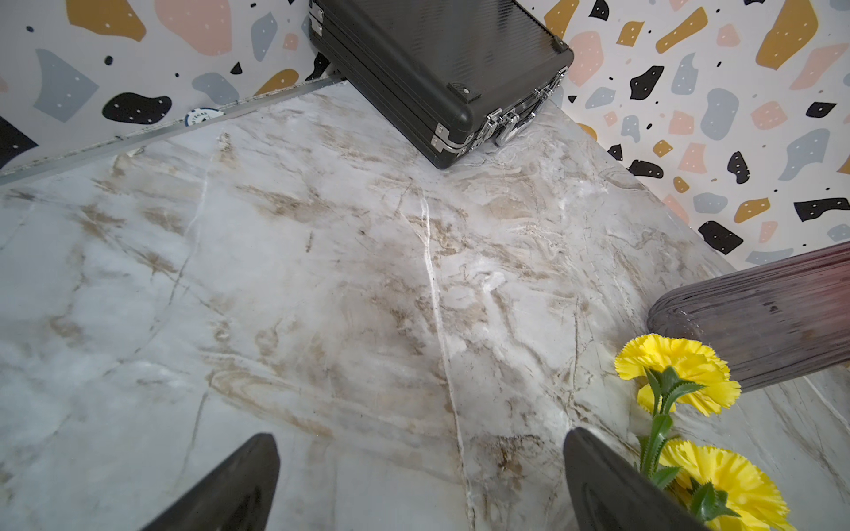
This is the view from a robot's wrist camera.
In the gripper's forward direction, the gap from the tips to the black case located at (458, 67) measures twenty-seven centimetres.
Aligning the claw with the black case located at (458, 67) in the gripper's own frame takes four centimetres to the right and thirteen centimetres up.
